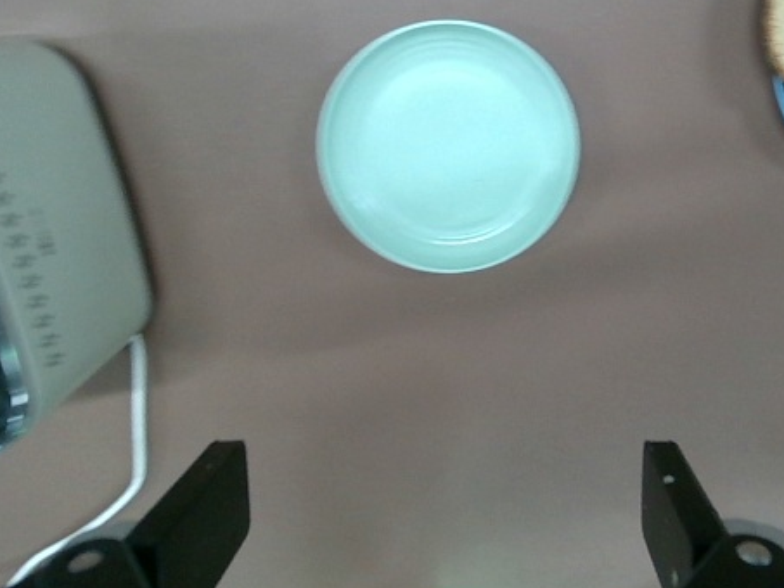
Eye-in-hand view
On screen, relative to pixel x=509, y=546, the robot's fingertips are higher.
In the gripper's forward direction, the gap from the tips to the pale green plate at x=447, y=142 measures 38 centimeters.
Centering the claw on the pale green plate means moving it 2 centimeters left and 8 centimeters up.
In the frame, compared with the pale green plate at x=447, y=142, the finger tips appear lower.
